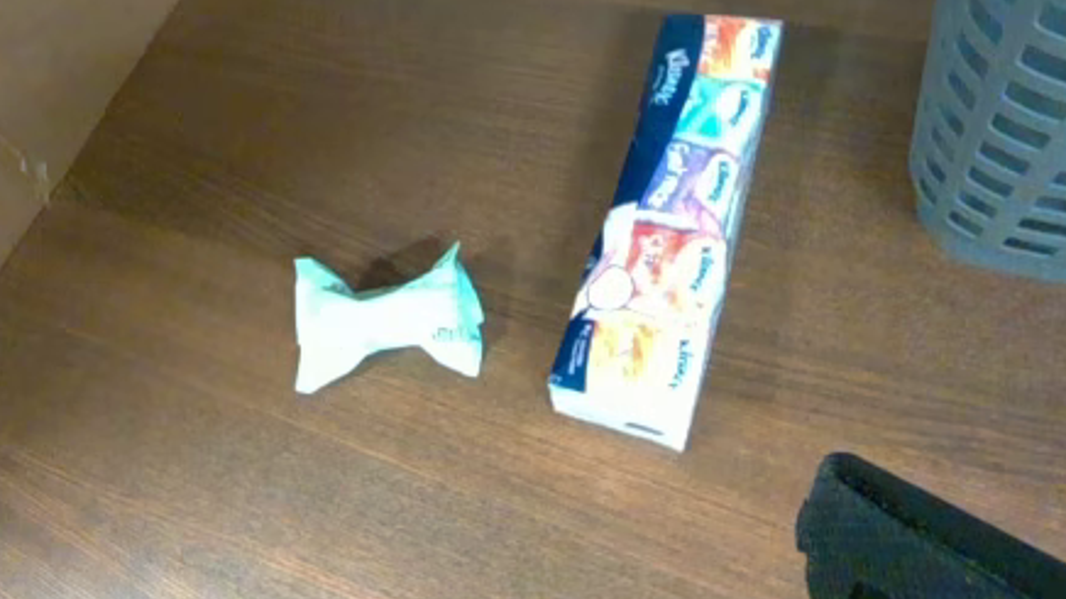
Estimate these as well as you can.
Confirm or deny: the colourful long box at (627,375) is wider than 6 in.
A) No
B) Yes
A
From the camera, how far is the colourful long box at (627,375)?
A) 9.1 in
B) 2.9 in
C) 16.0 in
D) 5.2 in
C
